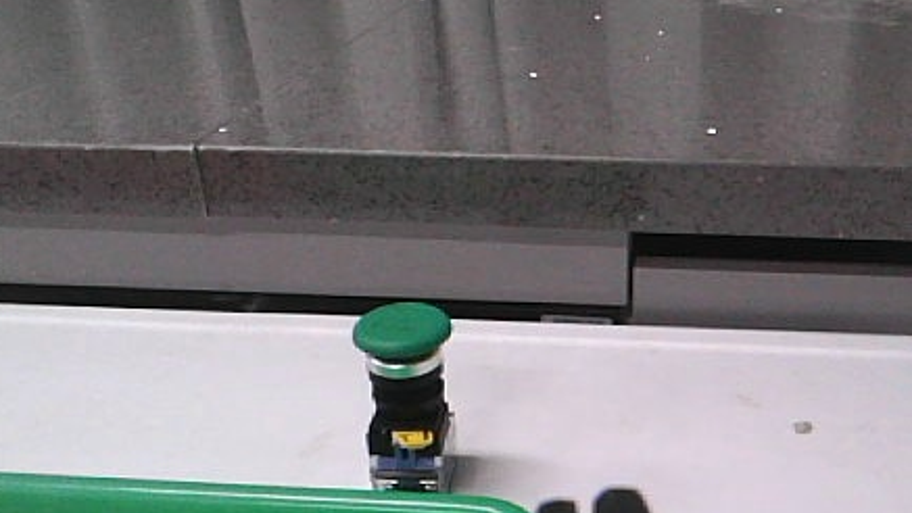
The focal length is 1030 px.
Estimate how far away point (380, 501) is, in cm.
37.9
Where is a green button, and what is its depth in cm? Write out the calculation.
Location: (393, 332)
Opposite edges: (355, 331), (449, 331)
Size in pixels = 449 - 355 = 94 px
Actual size ≈ 3.6 cm
Distance = focal length × actual size / size in pixels = 1030 × 3.6 / 94 = 39.4 cm
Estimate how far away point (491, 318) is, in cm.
57.6
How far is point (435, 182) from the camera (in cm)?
52.2
